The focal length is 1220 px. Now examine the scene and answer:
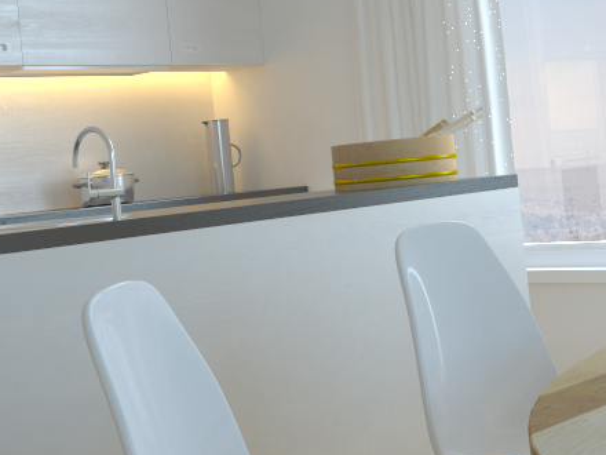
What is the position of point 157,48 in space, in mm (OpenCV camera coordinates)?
(-644, -791, 5344)

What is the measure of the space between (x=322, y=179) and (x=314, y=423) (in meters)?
2.71

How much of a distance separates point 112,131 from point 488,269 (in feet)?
11.6

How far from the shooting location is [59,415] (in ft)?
8.17

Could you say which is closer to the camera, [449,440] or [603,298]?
[449,440]

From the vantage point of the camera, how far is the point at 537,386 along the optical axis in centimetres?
236

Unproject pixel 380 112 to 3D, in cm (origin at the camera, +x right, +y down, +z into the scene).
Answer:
(34, -50, 531)

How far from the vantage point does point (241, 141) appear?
600 cm

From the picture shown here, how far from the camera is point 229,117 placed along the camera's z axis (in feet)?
19.8

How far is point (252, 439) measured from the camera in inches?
114

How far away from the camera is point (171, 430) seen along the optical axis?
1.56m

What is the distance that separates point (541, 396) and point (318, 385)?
1.62 meters

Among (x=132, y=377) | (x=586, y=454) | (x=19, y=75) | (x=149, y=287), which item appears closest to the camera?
(x=586, y=454)

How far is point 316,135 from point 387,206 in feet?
7.90

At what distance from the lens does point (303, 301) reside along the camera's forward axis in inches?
120

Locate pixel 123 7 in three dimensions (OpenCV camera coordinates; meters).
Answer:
(-0.78, -0.95, 5.21)

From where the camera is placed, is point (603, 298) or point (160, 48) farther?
point (160, 48)

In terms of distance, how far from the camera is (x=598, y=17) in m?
4.76

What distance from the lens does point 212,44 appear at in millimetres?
5593

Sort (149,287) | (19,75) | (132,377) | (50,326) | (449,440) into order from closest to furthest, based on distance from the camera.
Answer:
(132,377)
(149,287)
(449,440)
(50,326)
(19,75)

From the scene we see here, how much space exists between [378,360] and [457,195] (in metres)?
0.58

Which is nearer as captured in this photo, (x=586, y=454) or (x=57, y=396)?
(x=586, y=454)

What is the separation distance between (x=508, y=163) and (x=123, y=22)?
1739 millimetres
